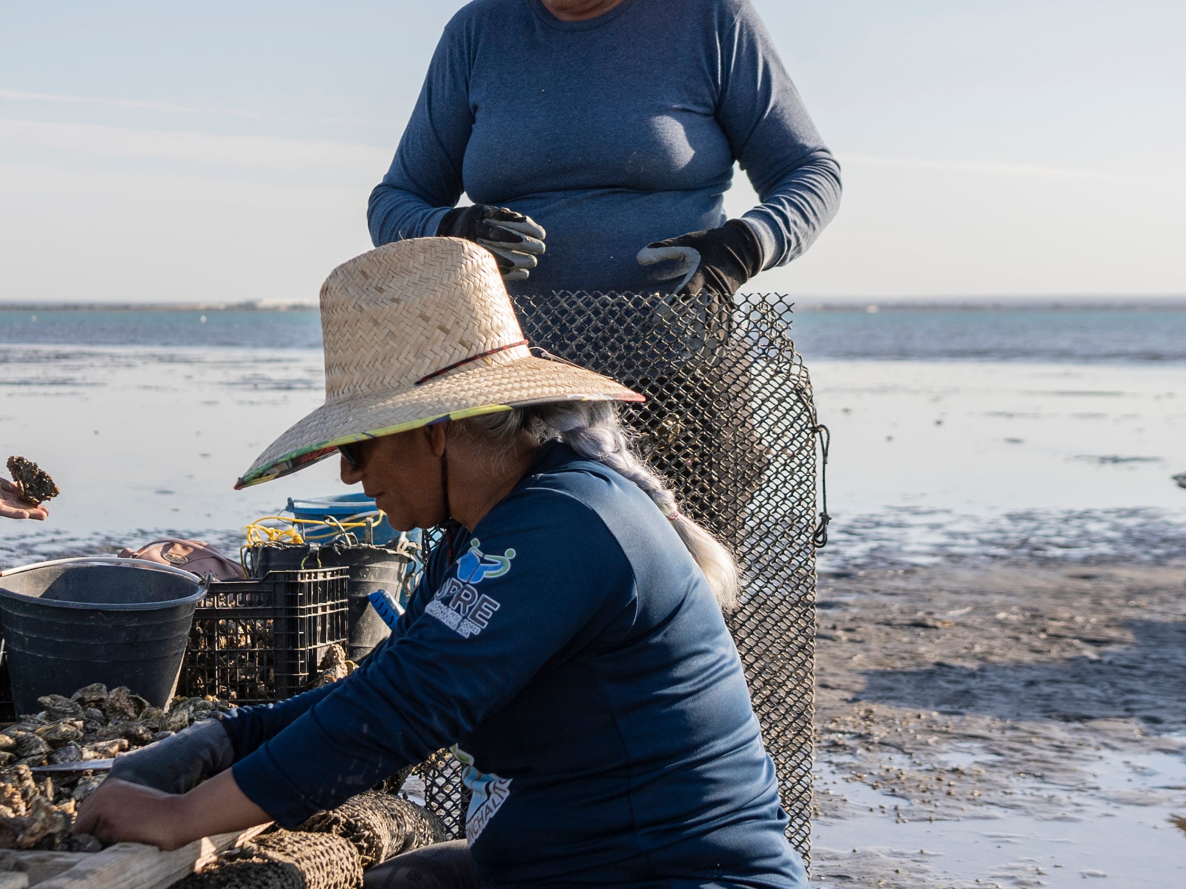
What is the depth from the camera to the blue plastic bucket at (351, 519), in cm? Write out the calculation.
Edge pixels: (286, 506), (402, 535)
True size across the view ≈ 40.6 cm
Size in the image = √((402 − 286)² + (535 − 506)²) = 120 px
Focal length ≈ 1750 px
Distance from the camera = focal length × true size ÷ size in the image = 1750 × 40.6 ÷ 120 = 592.1 cm
